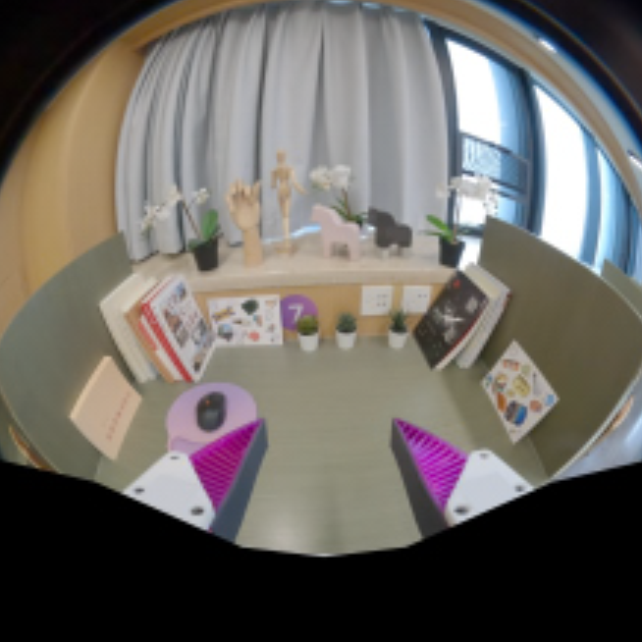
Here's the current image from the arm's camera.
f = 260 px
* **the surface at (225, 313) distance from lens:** 28 inches
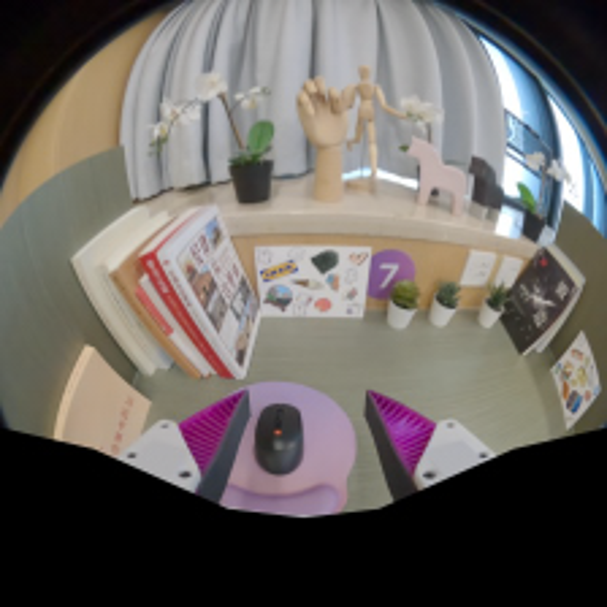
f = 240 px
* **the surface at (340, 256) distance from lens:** 17 inches
